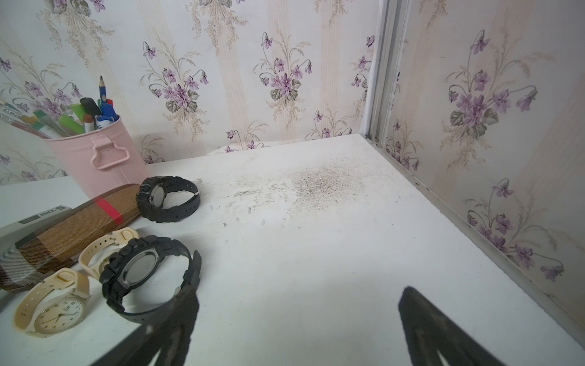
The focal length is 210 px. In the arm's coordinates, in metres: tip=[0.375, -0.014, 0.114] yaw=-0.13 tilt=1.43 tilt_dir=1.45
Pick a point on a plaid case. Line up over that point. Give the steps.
Plaid case: pixel (63, 234)
Spot straight below the gripper: below the picture
Gap right in the picture ≈ -0.283 m
Gap up in the picture ≈ 0.116 m
Picture right, in the arm's axes = (cos(yaw), sin(yaw)) = (cos(-0.13), sin(-0.13)) = (0.992, -0.130)
Picture up, in the arm's axes = (-sin(yaw), cos(yaw)) = (0.130, 0.992)
Move = gap right × picture right + gap up × picture up = -0.283 × (0.992, -0.130) + 0.116 × (0.130, 0.992) = (-0.266, 0.152) m
Goal = tip + move = (0.375, -0.014) + (-0.266, 0.152) = (0.109, 0.138) m
Distance to move = √((-0.266)² + 0.152²) = 0.306 m
Already lined up (within 0.02 m)? 0.306 ≥ 0.02, so no
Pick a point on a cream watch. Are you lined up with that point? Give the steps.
Cream watch: pixel (54, 313)
Spot straight below the gripper: below the picture
Gap right in the picture ≈ -0.223 m
Gap up in the picture ≈ 0.037 m
Picture right, in the arm's axes = (cos(yaw), sin(yaw)) = (cos(-0.13), sin(-0.13)) = (0.992, -0.130)
Picture up, in the arm's axes = (-sin(yaw), cos(yaw)) = (0.130, 0.992)
Move = gap right × picture right + gap up × picture up = -0.223 × (0.992, -0.130) + 0.037 × (0.130, 0.992) = (-0.216, 0.066) m
Goal = tip + move = (0.375, -0.014) + (-0.216, 0.066) = (0.159, 0.052) m
Distance to move = √((-0.216)² + 0.066²) = 0.226 m
Lined up (within 0.02 m)? 0.226 ≥ 0.02, so no
